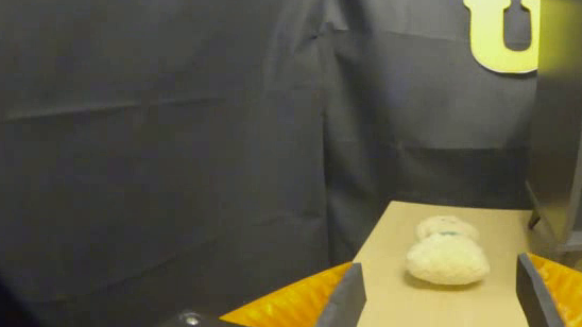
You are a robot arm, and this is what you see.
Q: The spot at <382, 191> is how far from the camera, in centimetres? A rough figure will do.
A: 115 centimetres
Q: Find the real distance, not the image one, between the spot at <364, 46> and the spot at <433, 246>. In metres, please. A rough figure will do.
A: 0.77 metres
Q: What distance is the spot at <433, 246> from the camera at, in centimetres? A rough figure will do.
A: 54 centimetres
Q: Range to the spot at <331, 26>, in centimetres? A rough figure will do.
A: 108 centimetres
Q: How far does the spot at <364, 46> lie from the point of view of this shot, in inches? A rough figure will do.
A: 40 inches
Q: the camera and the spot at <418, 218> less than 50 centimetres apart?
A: no
